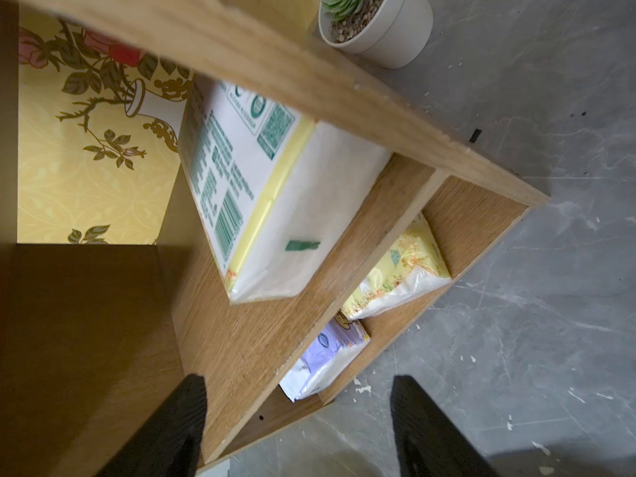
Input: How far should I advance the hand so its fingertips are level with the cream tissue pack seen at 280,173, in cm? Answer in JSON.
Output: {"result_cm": 4.4}
